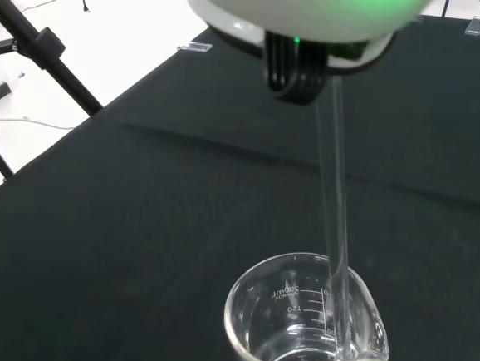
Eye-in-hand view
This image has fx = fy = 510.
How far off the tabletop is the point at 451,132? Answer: 0.0 cm
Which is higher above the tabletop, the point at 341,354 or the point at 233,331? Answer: The point at 233,331
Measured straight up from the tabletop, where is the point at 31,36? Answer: 8.6 cm
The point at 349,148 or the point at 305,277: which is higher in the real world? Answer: The point at 305,277
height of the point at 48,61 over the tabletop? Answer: 5.9 cm
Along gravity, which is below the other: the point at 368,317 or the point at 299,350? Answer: The point at 299,350
